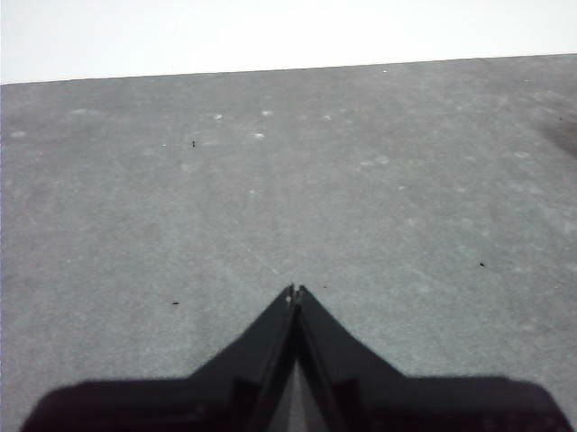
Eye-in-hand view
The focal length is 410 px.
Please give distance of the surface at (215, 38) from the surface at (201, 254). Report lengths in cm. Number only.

47.4

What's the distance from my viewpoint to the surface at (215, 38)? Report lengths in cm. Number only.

66.0

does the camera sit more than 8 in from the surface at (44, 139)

Yes

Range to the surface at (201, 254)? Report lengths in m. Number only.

0.313

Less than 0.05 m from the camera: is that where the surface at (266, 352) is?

No

